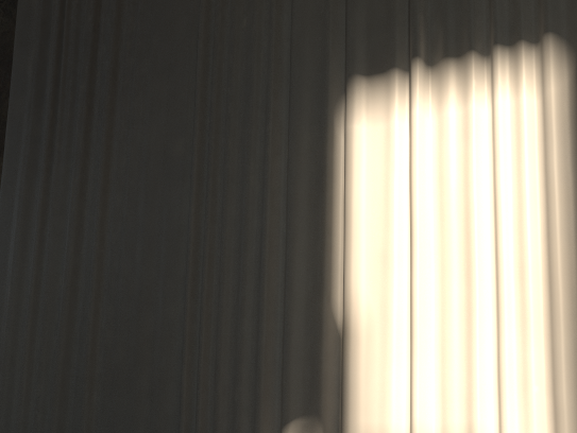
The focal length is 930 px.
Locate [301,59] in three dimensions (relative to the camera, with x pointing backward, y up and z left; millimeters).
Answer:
(-8397, 1366, -102)

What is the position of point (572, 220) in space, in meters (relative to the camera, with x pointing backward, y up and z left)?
(-6.91, -0.04, -2.02)

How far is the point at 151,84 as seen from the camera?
9.22 m

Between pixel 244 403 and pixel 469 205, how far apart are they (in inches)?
96.6

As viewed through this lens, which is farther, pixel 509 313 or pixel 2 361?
pixel 2 361

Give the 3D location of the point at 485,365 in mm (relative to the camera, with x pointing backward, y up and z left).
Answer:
(-6935, -1100, -1438)

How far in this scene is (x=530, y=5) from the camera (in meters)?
7.53

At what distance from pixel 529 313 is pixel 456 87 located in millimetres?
1927

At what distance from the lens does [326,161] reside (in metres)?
7.99

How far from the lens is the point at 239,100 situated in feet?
28.5

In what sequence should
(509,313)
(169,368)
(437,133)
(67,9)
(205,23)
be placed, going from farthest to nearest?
(67,9) → (205,23) → (169,368) → (437,133) → (509,313)

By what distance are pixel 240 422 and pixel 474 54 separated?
138 inches

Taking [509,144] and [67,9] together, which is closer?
[509,144]

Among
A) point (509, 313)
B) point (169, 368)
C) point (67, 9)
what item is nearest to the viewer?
point (509, 313)

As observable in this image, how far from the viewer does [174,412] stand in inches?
322

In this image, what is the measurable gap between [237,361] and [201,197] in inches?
63.5

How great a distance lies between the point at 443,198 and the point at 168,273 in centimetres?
264

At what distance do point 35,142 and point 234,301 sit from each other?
128 inches

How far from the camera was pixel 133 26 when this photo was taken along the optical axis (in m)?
9.58

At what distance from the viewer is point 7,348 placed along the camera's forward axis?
9.29 m

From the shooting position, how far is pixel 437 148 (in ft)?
24.9

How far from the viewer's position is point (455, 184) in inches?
292

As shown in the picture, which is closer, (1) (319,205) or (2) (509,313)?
(2) (509,313)
